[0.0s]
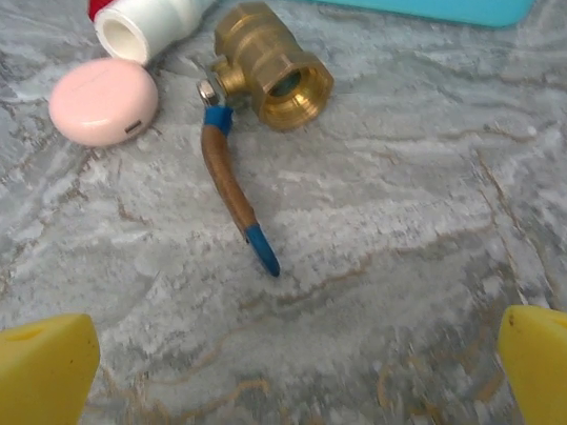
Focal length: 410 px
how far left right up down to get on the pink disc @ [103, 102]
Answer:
I'd say 8.7 centimeters to the left and 2.2 centimeters up.
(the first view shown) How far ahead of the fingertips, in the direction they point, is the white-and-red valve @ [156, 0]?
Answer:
15.3 centimeters more.
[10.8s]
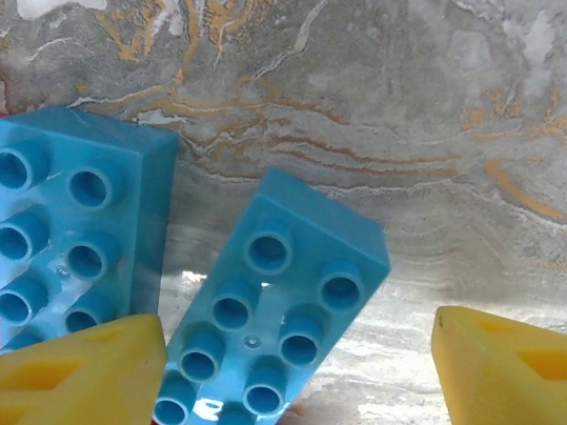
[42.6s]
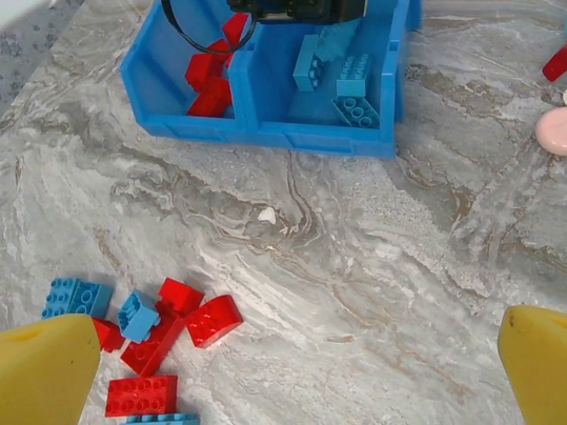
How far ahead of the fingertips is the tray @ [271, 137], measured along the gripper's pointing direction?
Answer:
34.1 centimeters along the approach axis.
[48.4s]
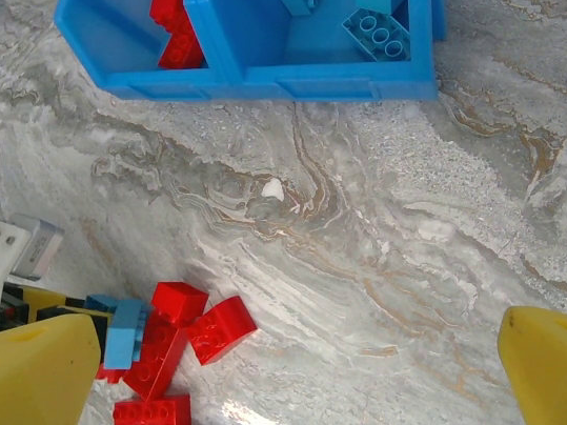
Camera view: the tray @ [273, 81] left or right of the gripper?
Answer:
Hmm, left.
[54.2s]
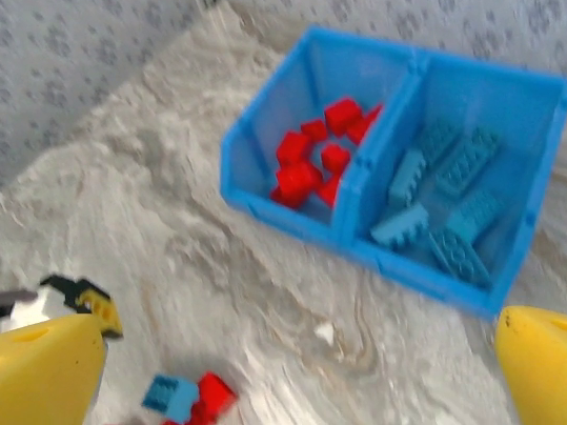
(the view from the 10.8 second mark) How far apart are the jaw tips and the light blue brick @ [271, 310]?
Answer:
Around 1.0 centimeters, I'd say.
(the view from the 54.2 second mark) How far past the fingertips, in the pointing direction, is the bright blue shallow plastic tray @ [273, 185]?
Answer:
That'd be 40.2 centimeters.
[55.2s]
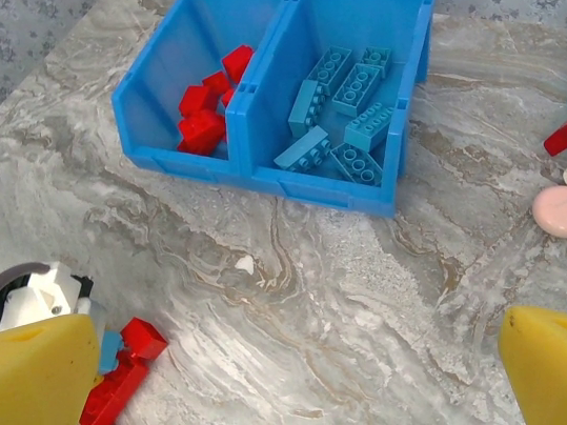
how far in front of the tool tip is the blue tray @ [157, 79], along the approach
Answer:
41.8 centimeters forward.
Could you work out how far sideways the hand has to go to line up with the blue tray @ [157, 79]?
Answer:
Approximately 16.1 centimeters to the left.
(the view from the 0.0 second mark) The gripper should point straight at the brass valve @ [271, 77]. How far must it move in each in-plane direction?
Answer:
Move 1.0 centimeters to the left and 3.5 centimeters up to align with the brass valve @ [271, 77].
